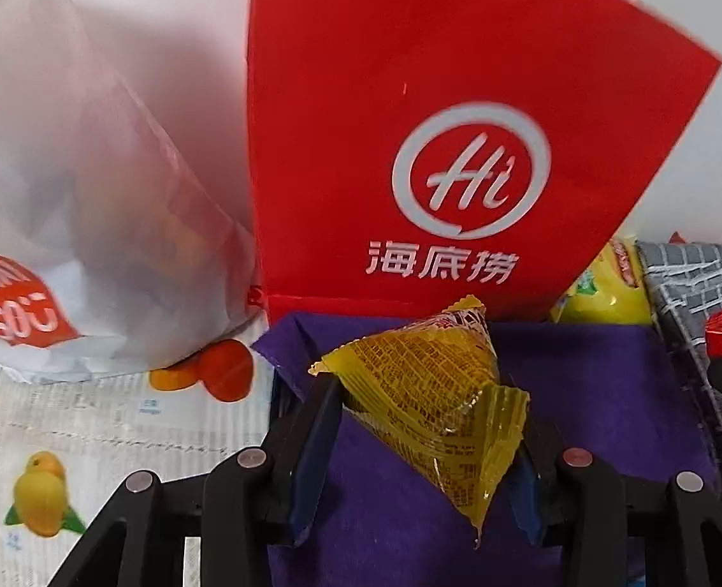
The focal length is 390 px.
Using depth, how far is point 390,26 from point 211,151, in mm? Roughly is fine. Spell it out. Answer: One hundred ninety-one millimetres.
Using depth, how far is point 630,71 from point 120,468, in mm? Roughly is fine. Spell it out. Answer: Three hundred seventy millimetres.
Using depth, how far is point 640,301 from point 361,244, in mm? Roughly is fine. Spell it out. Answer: Two hundred ninety-one millimetres.
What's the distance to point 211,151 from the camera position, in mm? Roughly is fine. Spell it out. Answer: Two hundred seventy-one millimetres.
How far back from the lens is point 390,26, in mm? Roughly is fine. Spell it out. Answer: One hundred twenty-six millimetres.
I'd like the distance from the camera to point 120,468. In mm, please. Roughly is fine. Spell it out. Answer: Two hundred eight millimetres.
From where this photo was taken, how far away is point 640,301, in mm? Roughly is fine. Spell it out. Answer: Three hundred sixteen millimetres.
